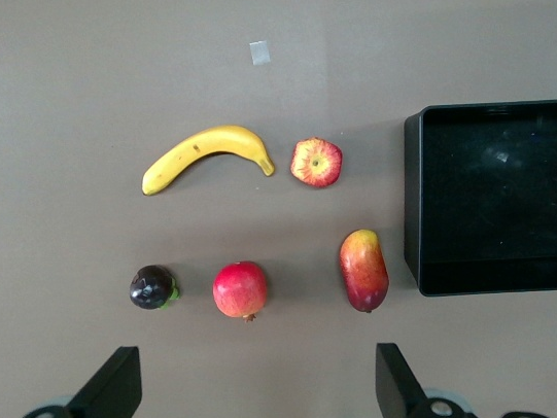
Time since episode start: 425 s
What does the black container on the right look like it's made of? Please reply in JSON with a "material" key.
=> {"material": "plastic"}
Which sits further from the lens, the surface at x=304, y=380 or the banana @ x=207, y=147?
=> surface at x=304, y=380
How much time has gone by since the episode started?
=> 425 s
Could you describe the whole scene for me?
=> Several fruits, including a banana and a red apple, are spread out on a plain grey surface, along with a small dark purple round item with a green end. An empty black bin sits at the right edge, and a small piece of pale tape is stuck near the top. Two dark gripper fingers poke in from the bottom.
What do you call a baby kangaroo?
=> A joey
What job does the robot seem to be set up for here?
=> Picking up fruit, perhaps to put in the bin
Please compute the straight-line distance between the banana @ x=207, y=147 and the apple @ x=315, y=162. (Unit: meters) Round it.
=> 0.15
